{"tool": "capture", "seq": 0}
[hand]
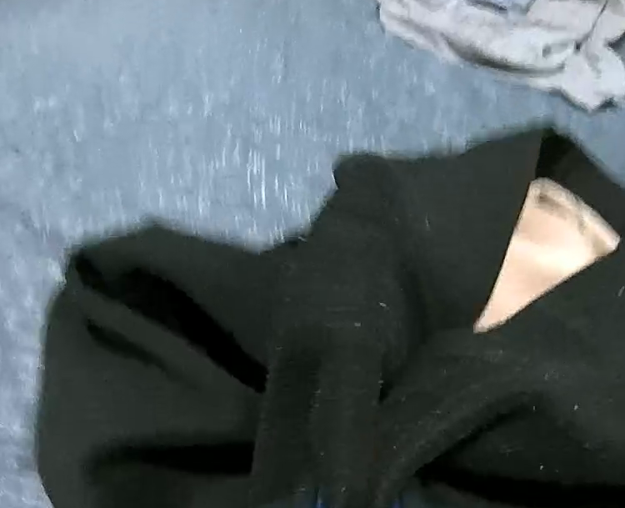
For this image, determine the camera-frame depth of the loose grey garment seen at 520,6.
~59 centimetres
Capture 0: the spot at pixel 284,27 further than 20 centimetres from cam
Yes
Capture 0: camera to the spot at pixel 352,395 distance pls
~11 centimetres
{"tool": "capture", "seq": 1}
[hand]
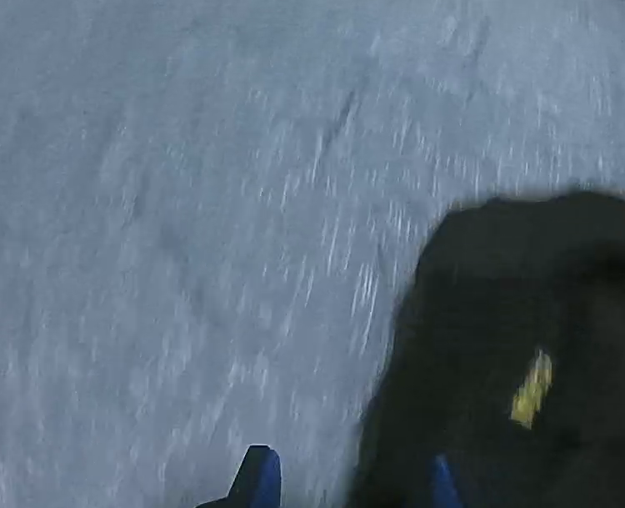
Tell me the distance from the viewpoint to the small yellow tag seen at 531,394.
~19 centimetres
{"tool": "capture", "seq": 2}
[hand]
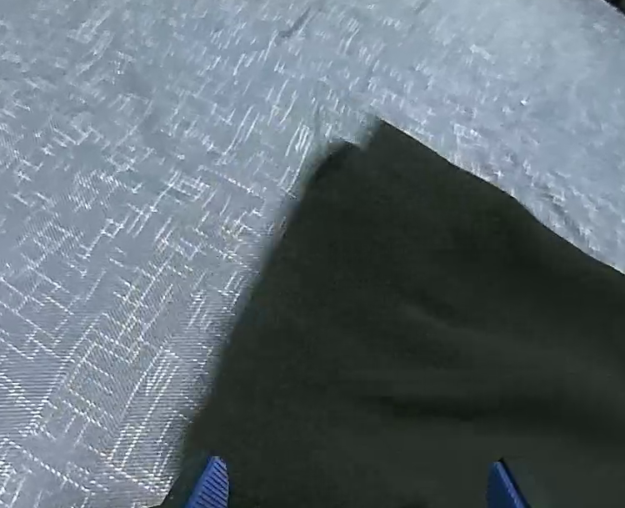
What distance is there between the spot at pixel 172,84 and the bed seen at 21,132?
~9 centimetres
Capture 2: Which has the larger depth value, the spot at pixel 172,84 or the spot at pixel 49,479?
The spot at pixel 172,84
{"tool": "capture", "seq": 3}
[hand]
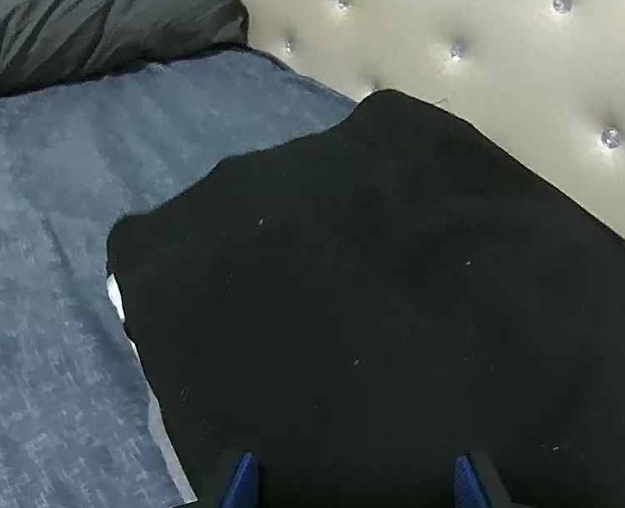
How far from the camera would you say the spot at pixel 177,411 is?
~14 centimetres
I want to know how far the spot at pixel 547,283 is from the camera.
~17 centimetres
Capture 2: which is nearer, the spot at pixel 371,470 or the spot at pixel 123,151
The spot at pixel 371,470
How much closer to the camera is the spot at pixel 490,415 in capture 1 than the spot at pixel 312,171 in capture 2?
8 centimetres
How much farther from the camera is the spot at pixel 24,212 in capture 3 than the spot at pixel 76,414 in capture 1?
28 centimetres
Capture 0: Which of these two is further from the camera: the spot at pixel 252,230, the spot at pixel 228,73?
The spot at pixel 228,73
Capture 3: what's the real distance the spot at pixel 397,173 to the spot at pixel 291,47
~58 centimetres
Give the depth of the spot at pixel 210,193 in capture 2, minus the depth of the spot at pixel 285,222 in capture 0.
-4 centimetres
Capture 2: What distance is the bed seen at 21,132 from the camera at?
~22 centimetres
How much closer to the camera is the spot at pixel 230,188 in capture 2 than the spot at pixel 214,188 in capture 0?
5 centimetres
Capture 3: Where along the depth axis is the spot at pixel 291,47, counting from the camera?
~73 centimetres
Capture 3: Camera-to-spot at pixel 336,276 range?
~17 centimetres
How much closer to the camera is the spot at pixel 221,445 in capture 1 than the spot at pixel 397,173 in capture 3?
3 centimetres
